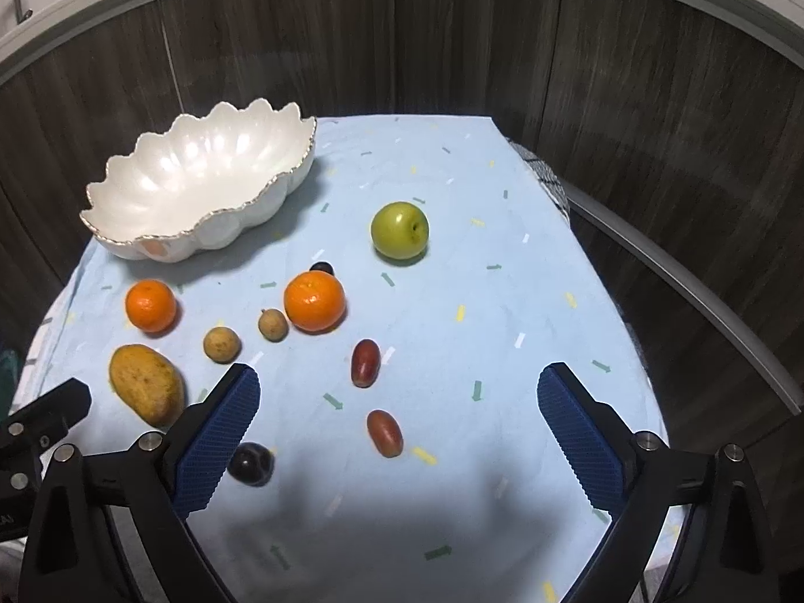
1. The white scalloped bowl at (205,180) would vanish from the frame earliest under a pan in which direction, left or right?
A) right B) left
A)
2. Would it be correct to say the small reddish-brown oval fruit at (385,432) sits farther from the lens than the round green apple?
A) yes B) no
B)
